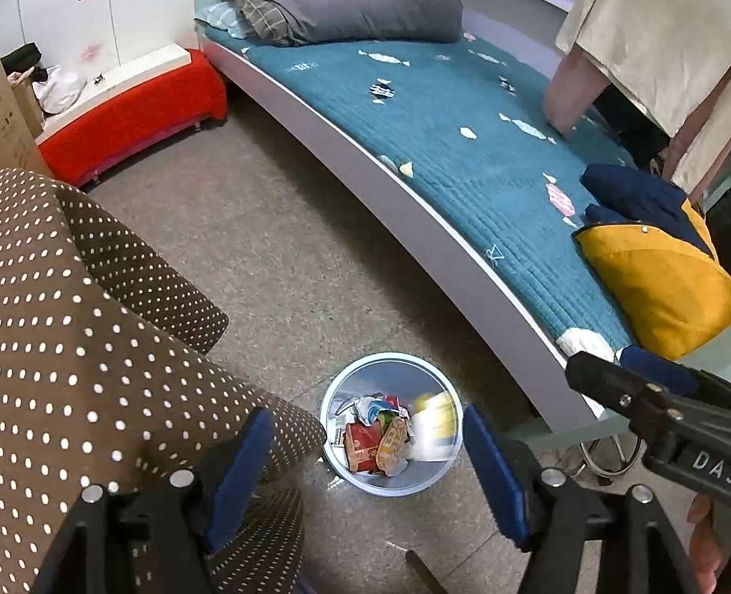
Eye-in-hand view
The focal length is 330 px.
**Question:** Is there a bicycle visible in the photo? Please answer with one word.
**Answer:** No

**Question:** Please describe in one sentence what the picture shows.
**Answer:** The picture shows a gripper's two jaws above the floor of a room, with a round bin holding discarded wrappers between a bed and a brown polka-dot cloth.

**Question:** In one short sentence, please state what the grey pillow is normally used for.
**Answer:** It is normally used to support the head while a person rests or sleeps.

**Question:** How far is the surface at (x=506, y=419) located from the red bench at (x=141, y=114)?
**Answer:** about 63.9 inches

